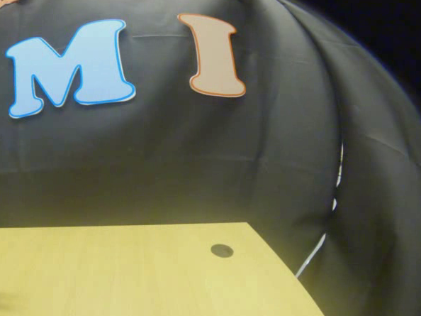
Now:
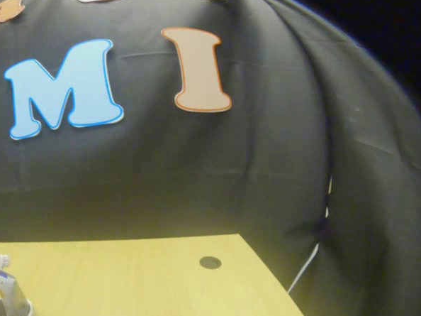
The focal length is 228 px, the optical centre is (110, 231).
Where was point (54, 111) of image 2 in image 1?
[59, 89]
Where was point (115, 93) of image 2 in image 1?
[127, 71]
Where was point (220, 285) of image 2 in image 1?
[232, 274]
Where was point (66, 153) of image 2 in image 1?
[69, 132]
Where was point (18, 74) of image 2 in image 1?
[21, 52]
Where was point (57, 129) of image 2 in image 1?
[61, 107]
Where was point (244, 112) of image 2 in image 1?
[256, 100]
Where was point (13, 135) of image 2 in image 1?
[13, 113]
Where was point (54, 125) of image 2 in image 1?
[59, 102]
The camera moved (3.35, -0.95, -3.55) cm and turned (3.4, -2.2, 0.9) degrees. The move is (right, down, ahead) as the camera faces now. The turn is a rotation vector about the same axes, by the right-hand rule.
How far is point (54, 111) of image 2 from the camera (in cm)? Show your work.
In image 1: (59, 89)
Lens distortion: too large to triangulate
Estimated depth: about 51.9 cm
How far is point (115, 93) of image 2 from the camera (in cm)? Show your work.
In image 1: (127, 71)
Lens distortion: too large to triangulate
Estimated depth: about 45.4 cm
